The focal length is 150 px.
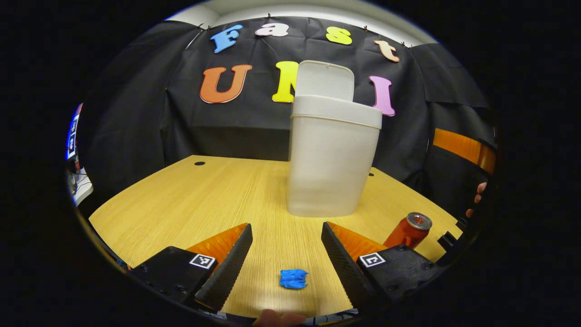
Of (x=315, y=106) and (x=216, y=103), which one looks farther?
(x=216, y=103)

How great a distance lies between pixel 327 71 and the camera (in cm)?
34.2

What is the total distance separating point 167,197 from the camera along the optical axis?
0.281 m

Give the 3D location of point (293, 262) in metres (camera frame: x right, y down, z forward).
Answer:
(0.009, 0.174, 0.184)

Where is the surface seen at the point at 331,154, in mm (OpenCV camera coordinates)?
(78, -26, 255)

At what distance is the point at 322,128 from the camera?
235 mm

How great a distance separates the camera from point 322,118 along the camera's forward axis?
0.741 ft

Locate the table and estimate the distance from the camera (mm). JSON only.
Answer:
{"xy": [190, 204], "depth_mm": 285}

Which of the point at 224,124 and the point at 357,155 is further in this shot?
the point at 224,124

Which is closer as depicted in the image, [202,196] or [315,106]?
[315,106]

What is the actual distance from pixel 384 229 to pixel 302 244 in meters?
0.200

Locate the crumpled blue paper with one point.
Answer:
[294, 278]

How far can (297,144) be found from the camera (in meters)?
0.255

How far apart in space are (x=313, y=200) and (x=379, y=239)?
7.12 inches

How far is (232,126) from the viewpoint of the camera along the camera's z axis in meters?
0.640

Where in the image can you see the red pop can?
(409, 230)

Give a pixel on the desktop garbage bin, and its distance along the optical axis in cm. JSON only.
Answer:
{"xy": [334, 158], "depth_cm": 25.9}

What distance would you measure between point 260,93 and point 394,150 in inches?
32.58

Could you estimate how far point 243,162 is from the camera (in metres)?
0.634

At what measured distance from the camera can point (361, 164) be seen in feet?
0.872

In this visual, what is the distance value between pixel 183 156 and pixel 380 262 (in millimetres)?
913
